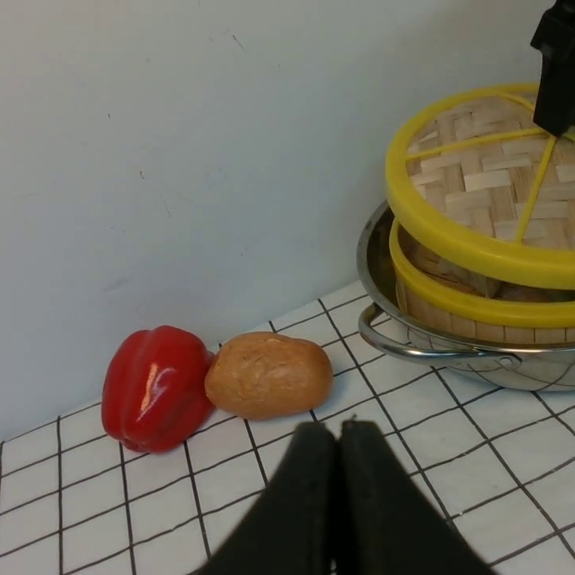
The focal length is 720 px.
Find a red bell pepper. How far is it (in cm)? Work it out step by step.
Position in the image: (156, 406)
Endpoints: (157, 327), (157, 452)
Apparent size = 452 - 327 = 125 px
Physical size ≈ 9.1 cm
Depth = focal length * physical size / apparent size = 720 * 9.1 / 125 = 52.4 cm
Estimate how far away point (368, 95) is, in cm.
57.4
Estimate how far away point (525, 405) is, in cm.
48.1
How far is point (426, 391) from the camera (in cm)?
51.4
